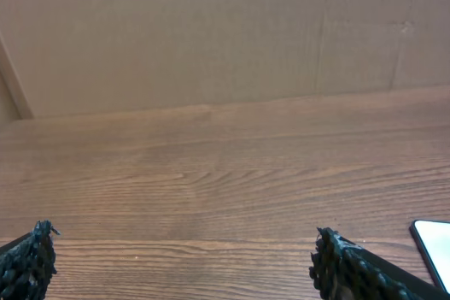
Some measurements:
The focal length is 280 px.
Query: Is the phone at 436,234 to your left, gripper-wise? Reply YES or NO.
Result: NO.
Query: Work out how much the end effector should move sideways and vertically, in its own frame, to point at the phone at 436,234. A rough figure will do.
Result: Right: 9 in, then down: 5 in.
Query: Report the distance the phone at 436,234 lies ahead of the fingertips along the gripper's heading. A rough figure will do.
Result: 5 in.
